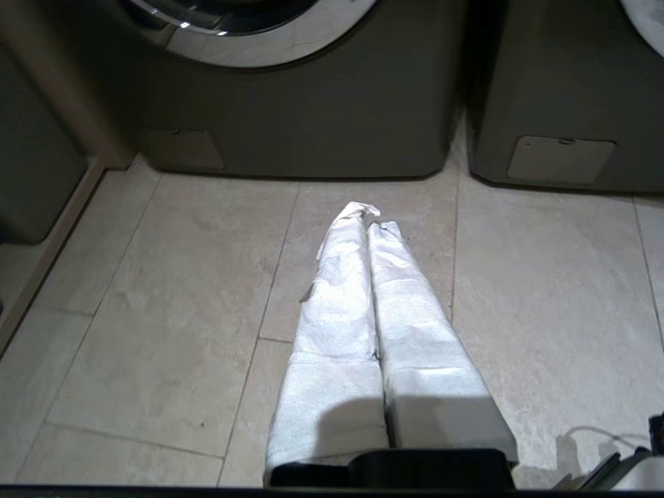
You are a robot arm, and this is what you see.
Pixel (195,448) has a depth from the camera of 28.7 in.
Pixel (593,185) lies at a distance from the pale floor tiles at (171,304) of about 32.9 in.
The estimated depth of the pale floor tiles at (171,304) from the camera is 34.5 in.
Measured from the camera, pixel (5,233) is 35.4 in away.
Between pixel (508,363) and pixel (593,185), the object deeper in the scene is pixel (593,185).
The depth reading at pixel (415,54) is 28.2 in.
